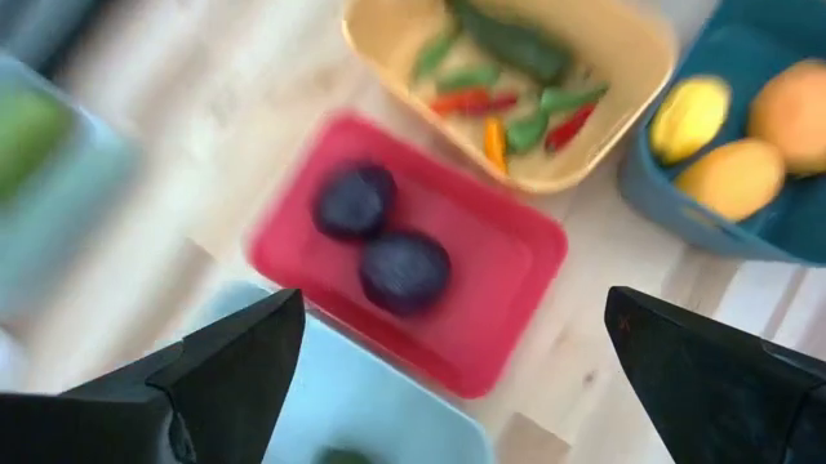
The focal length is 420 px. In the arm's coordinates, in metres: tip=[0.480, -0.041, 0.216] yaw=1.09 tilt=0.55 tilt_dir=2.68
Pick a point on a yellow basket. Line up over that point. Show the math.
Yellow basket: at (621, 40)
Where the gripper would land: (436, 317)
Offset right in the image ≈ 0.133 m
Offset up in the image ≈ 0.192 m
Image right, in the arm's axes = (cos(yaw), sin(yaw)) = (cos(1.09), sin(1.09)) = (0.462, 0.887)
Image up, in the arm's axes = (-sin(yaw), cos(yaw)) = (-0.887, 0.462)
Move = offset right × image right + offset up × image up = 0.133 × (0.462, 0.887) + 0.192 × (-0.887, 0.462) = (-0.109, 0.207) m
Target = tip + move = (0.480, -0.041) + (-0.109, 0.207) = (0.371, 0.166) m
Distance to move = √((-0.109)² + 0.207²) = 0.234 m
Already lined up (within 0.02 m)? 0.234 ≥ 0.02, so no
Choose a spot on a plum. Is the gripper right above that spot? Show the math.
Plum: at (405, 259)
Where the gripper would land: (436, 317)
Offset right in the image ≈ -0.022 m
Offset up in the image ≈ 0.039 m
Image right, in the arm's axes = (cos(yaw), sin(yaw)) = (cos(1.09), sin(1.09)) = (0.462, 0.887)
Image up, in the arm's axes = (-sin(yaw), cos(yaw)) = (-0.887, 0.462)
Move = offset right × image right + offset up × image up = -0.022 × (0.462, 0.887) + 0.039 × (-0.887, 0.462) = (-0.045, -0.001) m
Target = tip + move = (0.480, -0.041) + (-0.045, -0.001) = (0.435, -0.042) m
Distance to move = √((-0.045)² + (-0.001)²) = 0.045 m
Lined up (within 0.02 m)? 0.045 ≥ 0.02, so no
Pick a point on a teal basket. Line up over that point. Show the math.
Teal basket: at (762, 34)
Where the gripper would land: (436, 317)
Offset right in the image ≈ 0.265 m
Offset up in the image ≈ 0.223 m
Image right, in the arm's axes = (cos(yaw), sin(yaw)) = (cos(1.09), sin(1.09)) = (0.462, 0.887)
Image up, in the arm's axes = (-sin(yaw), cos(yaw)) = (-0.887, 0.462)
Move = offset right × image right + offset up × image up = 0.265 × (0.462, 0.887) + 0.223 × (-0.887, 0.462) = (-0.075, 0.338) m
Target = tip + move = (0.480, -0.041) + (-0.075, 0.338) = (0.405, 0.297) m
Distance to move = √((-0.075)² + 0.338²) = 0.346 m
Already lined up (within 0.02 m)? 0.346 ≥ 0.02, so no
